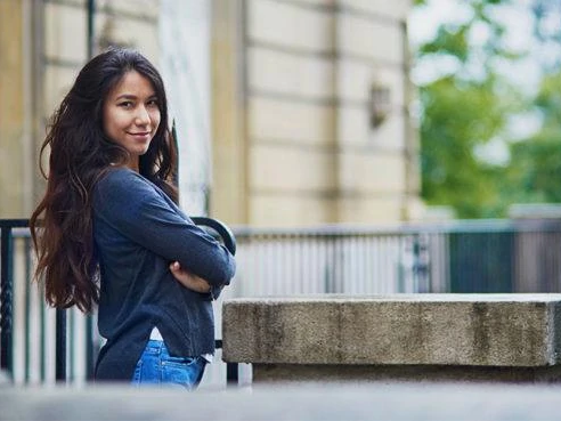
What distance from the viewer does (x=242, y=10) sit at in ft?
54.1

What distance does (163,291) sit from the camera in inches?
208

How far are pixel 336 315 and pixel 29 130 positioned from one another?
24.4 feet

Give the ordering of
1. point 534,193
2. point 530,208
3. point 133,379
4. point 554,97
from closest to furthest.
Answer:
point 133,379
point 530,208
point 534,193
point 554,97

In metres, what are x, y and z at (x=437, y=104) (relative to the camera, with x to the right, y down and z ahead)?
(3.91, -2.64, 42.87)

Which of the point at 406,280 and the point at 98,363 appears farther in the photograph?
the point at 406,280

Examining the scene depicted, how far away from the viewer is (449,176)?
45.2 metres

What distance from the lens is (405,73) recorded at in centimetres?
2002

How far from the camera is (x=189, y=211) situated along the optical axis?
48.5 feet

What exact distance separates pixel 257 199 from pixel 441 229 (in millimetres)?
2197

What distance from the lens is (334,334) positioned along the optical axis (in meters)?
5.99

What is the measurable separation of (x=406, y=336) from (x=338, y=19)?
12.3 m

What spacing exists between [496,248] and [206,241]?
1359 centimetres

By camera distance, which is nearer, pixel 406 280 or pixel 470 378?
pixel 470 378

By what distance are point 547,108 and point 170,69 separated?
104ft

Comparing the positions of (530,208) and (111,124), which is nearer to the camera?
(111,124)

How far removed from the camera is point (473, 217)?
45.8 meters

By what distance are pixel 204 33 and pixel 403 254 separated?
2.91 meters

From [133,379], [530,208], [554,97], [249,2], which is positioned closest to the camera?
[133,379]

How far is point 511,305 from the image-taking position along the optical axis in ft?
19.2

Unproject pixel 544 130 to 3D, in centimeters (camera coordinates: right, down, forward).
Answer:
(589, -178, 3836)

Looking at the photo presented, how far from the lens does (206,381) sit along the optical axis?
11974mm

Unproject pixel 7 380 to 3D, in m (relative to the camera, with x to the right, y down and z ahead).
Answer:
(-0.45, 0.28, 2.82)
